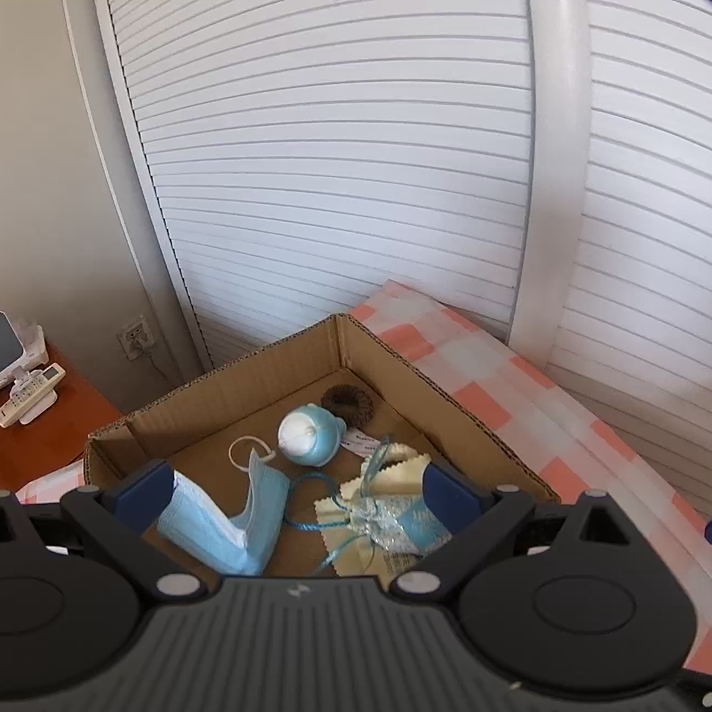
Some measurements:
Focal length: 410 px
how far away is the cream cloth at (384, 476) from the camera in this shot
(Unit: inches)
~10.6 in
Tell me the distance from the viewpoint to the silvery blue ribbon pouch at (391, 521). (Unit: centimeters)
~24.0 cm
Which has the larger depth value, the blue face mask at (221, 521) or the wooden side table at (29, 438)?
The wooden side table
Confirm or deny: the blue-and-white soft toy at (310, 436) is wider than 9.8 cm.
No
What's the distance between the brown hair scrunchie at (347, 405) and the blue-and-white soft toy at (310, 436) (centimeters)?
~6.5 cm
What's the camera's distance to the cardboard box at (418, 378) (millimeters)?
~287 mm
